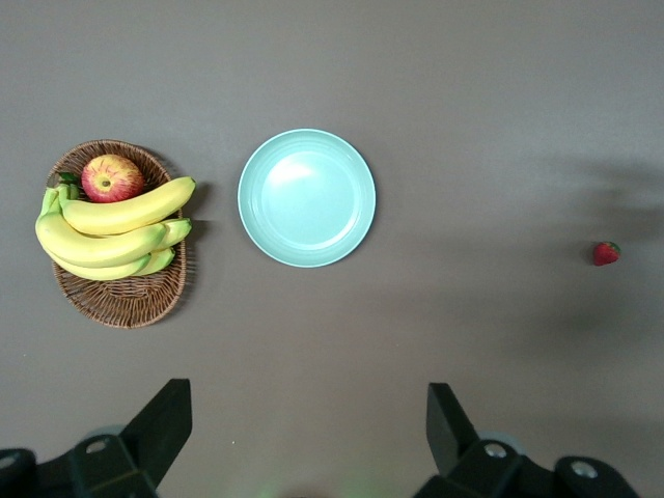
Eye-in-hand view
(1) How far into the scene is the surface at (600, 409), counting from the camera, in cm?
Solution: 64.7 centimetres
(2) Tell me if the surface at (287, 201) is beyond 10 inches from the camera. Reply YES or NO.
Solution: YES
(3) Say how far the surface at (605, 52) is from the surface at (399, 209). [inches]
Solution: 14.0 inches
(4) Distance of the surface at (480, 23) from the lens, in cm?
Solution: 55.5 centimetres
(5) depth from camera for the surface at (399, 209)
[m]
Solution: 0.601 metres
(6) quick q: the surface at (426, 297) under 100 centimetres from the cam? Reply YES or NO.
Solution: YES
